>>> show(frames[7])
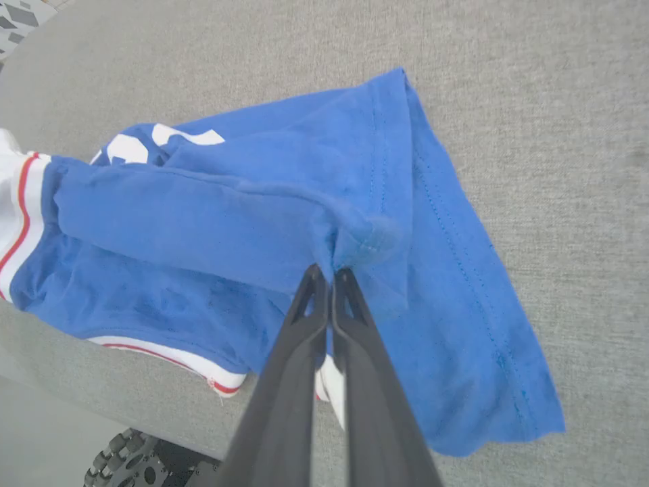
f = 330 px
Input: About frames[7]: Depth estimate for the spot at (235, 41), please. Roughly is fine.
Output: 25 centimeters
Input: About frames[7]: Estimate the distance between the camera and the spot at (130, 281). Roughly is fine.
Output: 22 centimeters
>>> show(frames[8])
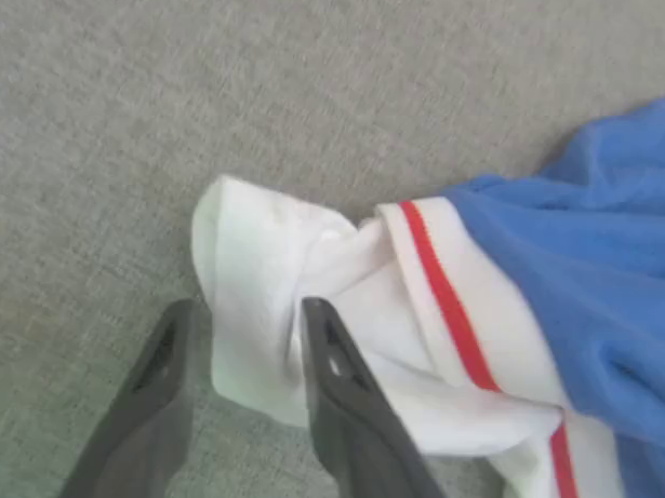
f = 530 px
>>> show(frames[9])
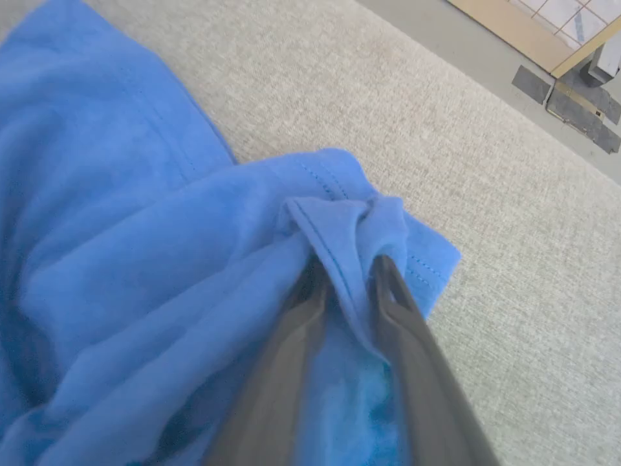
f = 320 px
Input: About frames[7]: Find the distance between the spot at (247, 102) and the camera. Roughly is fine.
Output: 23 centimeters
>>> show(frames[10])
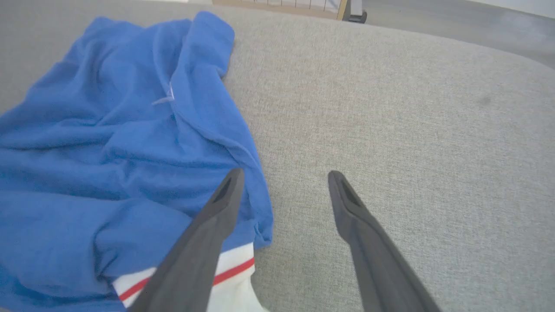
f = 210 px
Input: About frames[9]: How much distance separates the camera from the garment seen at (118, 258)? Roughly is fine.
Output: 10 centimeters
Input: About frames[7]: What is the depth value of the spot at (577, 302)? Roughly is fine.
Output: 14 centimeters
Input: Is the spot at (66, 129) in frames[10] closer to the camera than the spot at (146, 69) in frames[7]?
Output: yes
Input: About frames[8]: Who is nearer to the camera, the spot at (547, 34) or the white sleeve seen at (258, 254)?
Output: the white sleeve seen at (258, 254)
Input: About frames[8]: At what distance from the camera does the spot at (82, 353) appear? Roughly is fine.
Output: 10 centimeters
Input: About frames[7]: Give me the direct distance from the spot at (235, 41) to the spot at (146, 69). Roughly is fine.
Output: 9 centimeters
